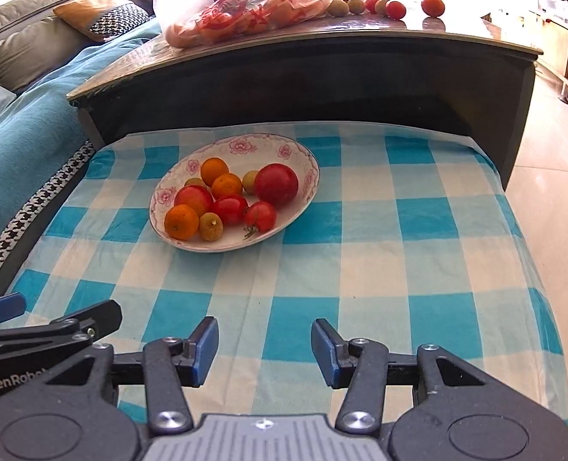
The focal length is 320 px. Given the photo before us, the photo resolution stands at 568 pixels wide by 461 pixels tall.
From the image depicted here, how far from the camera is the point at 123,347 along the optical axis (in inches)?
9.84

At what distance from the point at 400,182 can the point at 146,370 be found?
0.320 metres

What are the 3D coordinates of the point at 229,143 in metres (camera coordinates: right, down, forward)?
(-0.068, -0.111, 0.392)

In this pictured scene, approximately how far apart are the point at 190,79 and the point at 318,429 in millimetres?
406

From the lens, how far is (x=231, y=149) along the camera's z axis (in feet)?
1.290

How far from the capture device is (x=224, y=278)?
290mm

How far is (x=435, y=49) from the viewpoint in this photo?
0.973ft

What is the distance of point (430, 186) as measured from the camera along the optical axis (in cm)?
32.1

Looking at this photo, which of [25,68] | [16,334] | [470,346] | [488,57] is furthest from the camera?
[25,68]

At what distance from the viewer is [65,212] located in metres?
0.389

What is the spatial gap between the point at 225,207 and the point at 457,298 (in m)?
0.229

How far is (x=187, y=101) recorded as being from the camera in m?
0.390

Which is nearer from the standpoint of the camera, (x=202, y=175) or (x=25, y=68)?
(x=202, y=175)

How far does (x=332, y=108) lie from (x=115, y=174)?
1.072 ft

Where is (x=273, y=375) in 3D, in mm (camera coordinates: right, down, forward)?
(-6, 108, 220)

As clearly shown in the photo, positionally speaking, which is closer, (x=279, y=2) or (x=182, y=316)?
(x=182, y=316)

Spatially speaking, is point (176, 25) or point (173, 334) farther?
point (176, 25)

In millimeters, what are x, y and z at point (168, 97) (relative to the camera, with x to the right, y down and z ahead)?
(-152, -182, 385)

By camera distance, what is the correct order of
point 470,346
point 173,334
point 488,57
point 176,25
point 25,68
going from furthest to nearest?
point 25,68, point 176,25, point 488,57, point 173,334, point 470,346

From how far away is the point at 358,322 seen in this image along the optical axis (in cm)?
23.9

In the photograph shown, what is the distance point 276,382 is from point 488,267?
204 mm

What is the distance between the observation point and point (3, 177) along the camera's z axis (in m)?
0.303

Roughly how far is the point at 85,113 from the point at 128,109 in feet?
0.259
